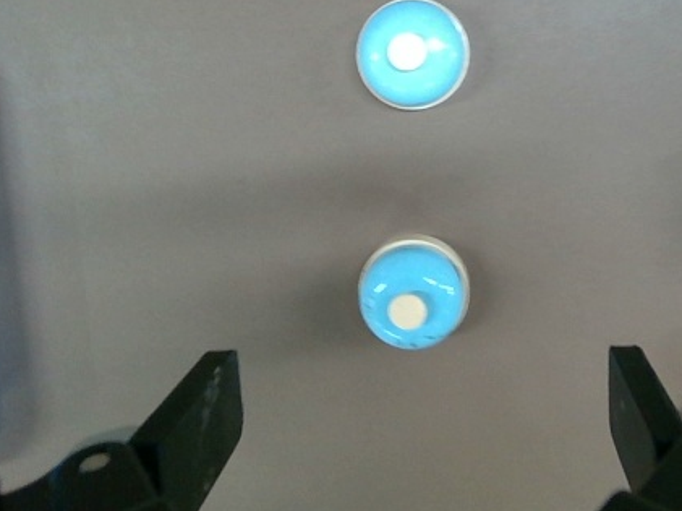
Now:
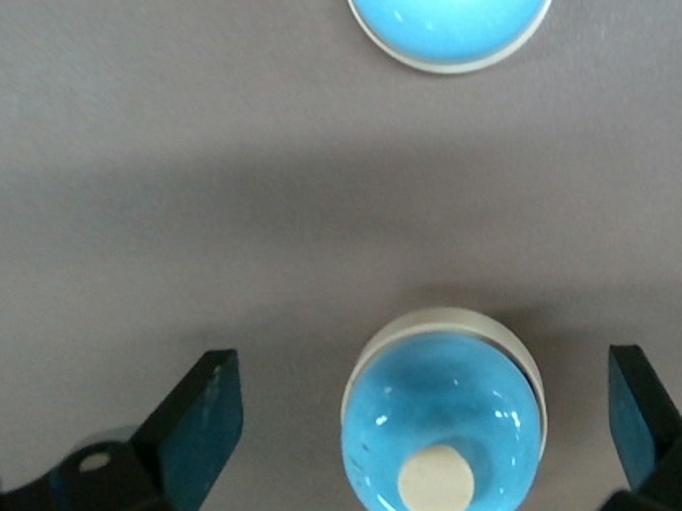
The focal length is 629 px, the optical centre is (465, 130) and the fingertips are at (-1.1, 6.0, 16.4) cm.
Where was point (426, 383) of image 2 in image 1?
[402, 267]
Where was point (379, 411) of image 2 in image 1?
[379, 281]
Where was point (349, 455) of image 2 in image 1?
[364, 302]
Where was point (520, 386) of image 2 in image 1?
[452, 270]
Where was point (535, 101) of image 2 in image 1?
[460, 123]
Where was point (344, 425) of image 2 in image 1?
[361, 290]
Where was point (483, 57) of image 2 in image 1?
[431, 102]
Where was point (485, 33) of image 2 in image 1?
[429, 92]
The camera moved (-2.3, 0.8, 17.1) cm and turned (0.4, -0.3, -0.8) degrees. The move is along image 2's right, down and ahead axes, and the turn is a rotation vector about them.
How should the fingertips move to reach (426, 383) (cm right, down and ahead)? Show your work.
Same point in image 1: (402, 267)
Lens distortion: small
Corrected for the turn = (402, 267) rotated by (-0.4, 0.3, 0.8) degrees = (403, 271)
Disparity in y = 271 - 383 = -112 px
Pixels from centre = 271 - 130 = 141 px
Depth = (focal length × move down - pixels from centre × move ahead) / disparity = (629 × 0.8 - 141 × 17.1) / (-112) = (503.2 - 2411.1) / (-112) = -1907.9 / (-112) = 17.0 cm
Right of the camera = (x - centre x) × depth / focal length = (426 - 465) × 17.0 / 629 = -1.1 cm
Down from the camera = (y - centre y) × depth / focal length = (383 - 130) × 17.0 / 629 = 6.8 cm
From the fingertips = (right, down, depth) - fingertips = (-1.1, 6.8, 17.0) - (-1.1, 6.0, 16.4) = (0.0, 0.8, 0.6) cm
If I closed now, would that point be between the fingertips? maybe
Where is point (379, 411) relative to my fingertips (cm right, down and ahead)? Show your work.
Same point in image 1: (379, 281)
Lens distortion: small
Corrected for the turn = (379, 281) rotated by (-0.4, 0.3, 0.8) degrees = (380, 284)
Disparity in y = 284 - 411 = -127 px
Pixels from centre = 284 - 130 = 154 px
Depth = (focal length × move down - pixels from centre × move ahead) / disparity = (629 × 0.8 - 154 × 17.1) / (-127) = (503.2 - 2633.4) / (-127) = -2130.2 / (-127) = 16.8 cm
Right of the camera = (x - centre x) × depth / focal length = (379 - 465) × 16.8 / 629 = -2.3 cm
Down from the camera = (y - centre y) × depth / focal length = (411 - 130) × 16.8 / 629 = 7.5 cm
From the fingertips = (right, down, depth) - fingertips = (-2.3, 7.5, 16.8) - (-1.1, 6.0, 16.4) = (-1.2, 1.5, 0.4) cm
If I closed now, would that point be between the fingertips? maybe
